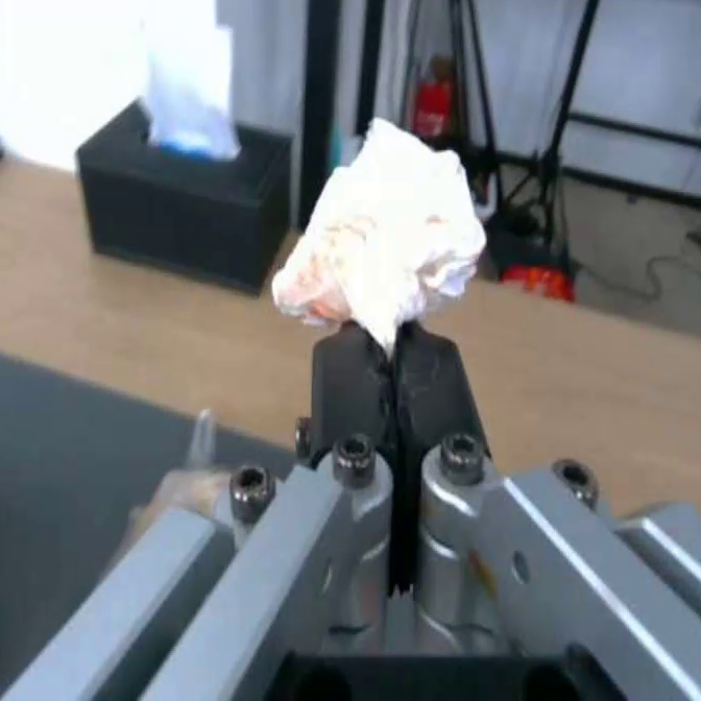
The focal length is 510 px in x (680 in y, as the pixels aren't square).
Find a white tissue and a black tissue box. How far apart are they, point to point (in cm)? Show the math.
White tissue: pixel (389, 248), depth ~ 12.4 cm
Black tissue box: pixel (191, 214), depth ~ 50.0 cm
Difference across the image ~ 16.5 cm
Depth difference = 50.0 - 12.4 = 37.6 cm
Straight-line distance = sqrt(difference across the image**2 + depth difference**2) = sqrt(16.5**2 + 37.6**2) = 41.1 cm
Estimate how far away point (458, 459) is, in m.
0.093
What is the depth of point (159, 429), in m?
0.416
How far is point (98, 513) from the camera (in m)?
0.366
